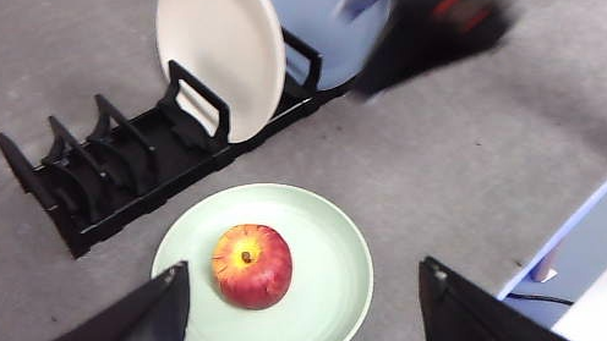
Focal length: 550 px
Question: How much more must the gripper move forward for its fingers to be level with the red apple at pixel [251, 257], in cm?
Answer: 31 cm

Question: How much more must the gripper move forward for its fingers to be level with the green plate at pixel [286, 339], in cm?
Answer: 29 cm

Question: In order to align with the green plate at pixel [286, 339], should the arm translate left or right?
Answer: left

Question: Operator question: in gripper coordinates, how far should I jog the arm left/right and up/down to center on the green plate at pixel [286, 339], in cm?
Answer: left 2 cm / down 24 cm

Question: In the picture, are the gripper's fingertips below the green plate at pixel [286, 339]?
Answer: no

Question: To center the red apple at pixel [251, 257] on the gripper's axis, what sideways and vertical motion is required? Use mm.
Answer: left 46 mm / down 171 mm

